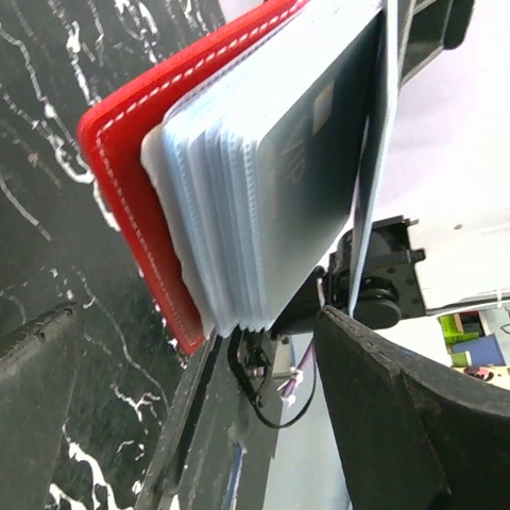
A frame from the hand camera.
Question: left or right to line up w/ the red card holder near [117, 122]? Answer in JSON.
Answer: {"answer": "left"}

